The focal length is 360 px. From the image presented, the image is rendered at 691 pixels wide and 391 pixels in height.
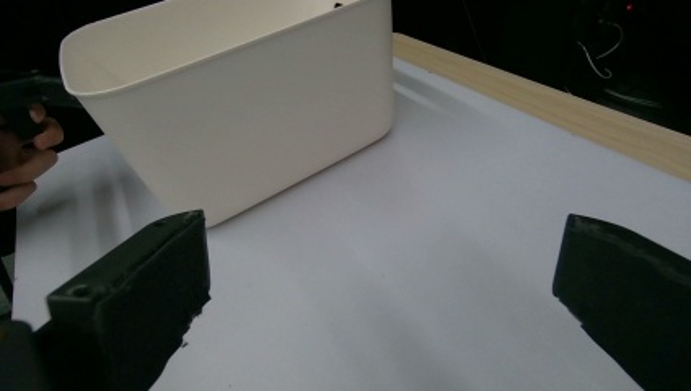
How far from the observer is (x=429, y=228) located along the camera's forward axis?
11.28 inches

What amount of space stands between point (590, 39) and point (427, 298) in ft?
4.316

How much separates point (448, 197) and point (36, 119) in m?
0.374

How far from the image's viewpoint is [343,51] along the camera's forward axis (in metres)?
0.284

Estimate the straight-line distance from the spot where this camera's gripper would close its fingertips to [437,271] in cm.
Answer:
16.5

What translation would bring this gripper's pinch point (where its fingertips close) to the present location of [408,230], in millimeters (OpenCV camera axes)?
(43, 22, 177)

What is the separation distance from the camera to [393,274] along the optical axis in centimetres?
26.3

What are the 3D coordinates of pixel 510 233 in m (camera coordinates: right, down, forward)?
(0.127, 0.030, 0.270)

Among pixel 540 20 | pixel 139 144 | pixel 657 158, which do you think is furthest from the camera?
pixel 540 20

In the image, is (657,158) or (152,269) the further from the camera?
(657,158)

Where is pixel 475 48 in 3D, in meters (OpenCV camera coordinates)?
(0.457, -0.517, 1.238)

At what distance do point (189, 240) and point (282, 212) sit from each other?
25.6 cm

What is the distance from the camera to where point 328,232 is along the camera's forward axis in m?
0.302

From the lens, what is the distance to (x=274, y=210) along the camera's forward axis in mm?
331

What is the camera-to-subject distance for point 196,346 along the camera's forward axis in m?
0.249

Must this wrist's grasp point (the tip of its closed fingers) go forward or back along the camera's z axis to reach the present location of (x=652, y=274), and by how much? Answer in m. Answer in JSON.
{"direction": "back", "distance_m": 0.054}

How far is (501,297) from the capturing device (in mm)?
237

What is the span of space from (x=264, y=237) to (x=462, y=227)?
166 millimetres

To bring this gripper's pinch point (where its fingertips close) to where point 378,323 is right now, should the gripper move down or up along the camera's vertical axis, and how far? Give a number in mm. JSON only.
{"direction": "down", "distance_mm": 80}

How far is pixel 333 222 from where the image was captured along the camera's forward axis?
0.309m

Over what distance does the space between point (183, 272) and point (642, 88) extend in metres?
1.560

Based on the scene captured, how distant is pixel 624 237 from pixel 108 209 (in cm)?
43.2

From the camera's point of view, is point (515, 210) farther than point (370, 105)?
No

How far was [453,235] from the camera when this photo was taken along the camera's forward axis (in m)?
0.278

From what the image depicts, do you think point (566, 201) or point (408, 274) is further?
point (566, 201)

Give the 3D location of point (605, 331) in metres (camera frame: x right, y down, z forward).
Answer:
(0.052, 0.027, 0.070)

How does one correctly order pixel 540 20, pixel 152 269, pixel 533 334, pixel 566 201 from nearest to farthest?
pixel 152 269
pixel 533 334
pixel 566 201
pixel 540 20
